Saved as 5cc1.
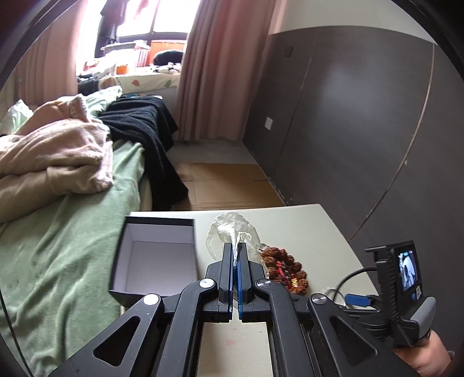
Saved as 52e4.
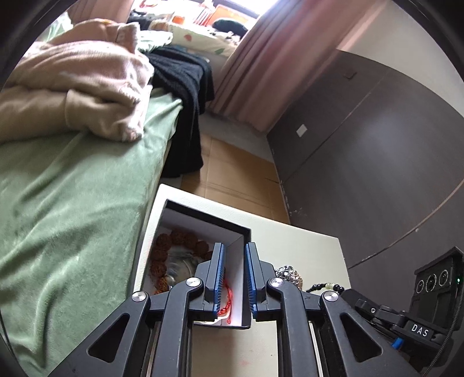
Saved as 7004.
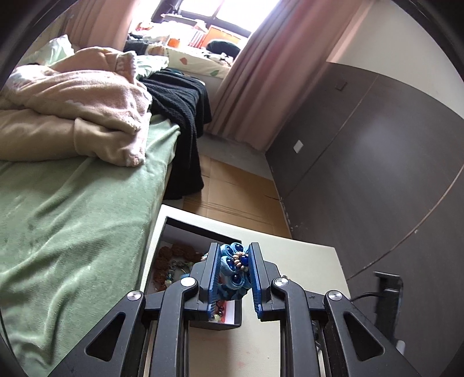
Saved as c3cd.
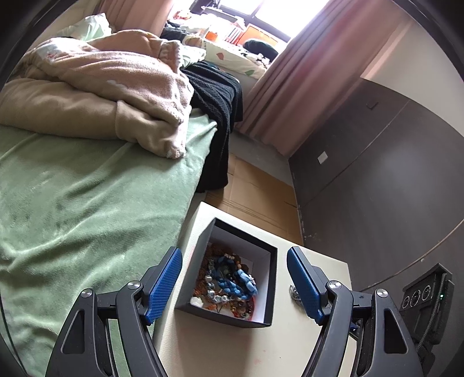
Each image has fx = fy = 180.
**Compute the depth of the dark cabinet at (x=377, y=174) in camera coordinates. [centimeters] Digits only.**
73.3

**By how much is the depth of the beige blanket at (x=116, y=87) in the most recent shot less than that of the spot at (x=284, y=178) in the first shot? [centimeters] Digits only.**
91.2

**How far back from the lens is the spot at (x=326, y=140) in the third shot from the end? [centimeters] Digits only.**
96.6

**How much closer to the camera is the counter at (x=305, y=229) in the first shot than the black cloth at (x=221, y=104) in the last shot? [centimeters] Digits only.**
20.4

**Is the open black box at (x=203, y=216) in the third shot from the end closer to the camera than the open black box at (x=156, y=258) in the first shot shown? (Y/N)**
Y

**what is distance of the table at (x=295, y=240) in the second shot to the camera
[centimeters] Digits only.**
33.0

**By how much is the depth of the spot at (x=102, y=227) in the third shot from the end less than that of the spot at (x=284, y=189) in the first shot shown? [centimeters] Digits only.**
98.1

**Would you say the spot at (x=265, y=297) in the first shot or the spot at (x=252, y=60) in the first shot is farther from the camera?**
spot at (x=252, y=60) in the first shot

